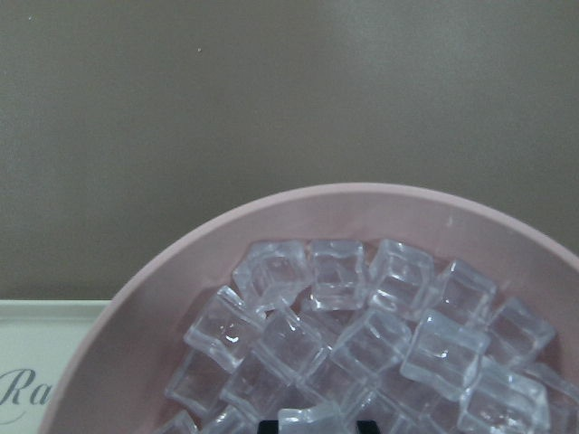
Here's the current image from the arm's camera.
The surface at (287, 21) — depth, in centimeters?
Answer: Approximately 28.0 cm.
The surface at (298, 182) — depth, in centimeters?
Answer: Approximately 25.0 cm.
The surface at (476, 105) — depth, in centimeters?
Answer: Approximately 25.7 cm.
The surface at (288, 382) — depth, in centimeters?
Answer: Approximately 16.1 cm.
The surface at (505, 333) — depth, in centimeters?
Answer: Approximately 15.6 cm.
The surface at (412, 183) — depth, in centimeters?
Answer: Approximately 24.6 cm.
